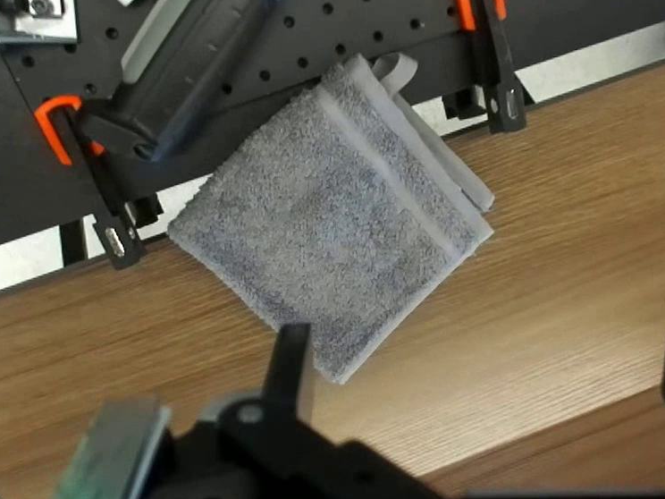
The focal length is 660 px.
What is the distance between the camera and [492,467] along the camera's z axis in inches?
22.78

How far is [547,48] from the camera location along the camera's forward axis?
1.478 ft

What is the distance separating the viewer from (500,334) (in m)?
0.53

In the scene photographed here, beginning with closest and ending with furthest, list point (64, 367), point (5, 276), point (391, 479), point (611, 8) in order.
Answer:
point (391, 479) → point (611, 8) → point (64, 367) → point (5, 276)

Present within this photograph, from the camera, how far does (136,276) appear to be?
481 mm

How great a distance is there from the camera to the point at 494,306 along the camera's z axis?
1.717ft

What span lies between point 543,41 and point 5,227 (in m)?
0.38

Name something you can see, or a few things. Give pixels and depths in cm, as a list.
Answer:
- black perforated board (391, 9): 42.6 cm
- wooden desk (605, 192): 50.0 cm
- folded grey towel (332, 217): 46.7 cm

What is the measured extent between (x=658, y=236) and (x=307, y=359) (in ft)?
1.53

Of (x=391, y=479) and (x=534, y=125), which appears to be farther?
(x=534, y=125)

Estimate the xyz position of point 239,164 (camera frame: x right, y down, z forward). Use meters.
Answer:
(-0.062, -0.057, 0.451)

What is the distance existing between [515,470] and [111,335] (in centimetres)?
36.9

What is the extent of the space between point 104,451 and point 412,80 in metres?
0.38

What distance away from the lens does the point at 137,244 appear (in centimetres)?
43.0

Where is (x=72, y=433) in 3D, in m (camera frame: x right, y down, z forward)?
(-0.198, 0.141, 0.514)

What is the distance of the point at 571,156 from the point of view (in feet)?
1.60

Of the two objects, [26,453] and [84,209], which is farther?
[26,453]

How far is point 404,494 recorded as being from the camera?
85mm
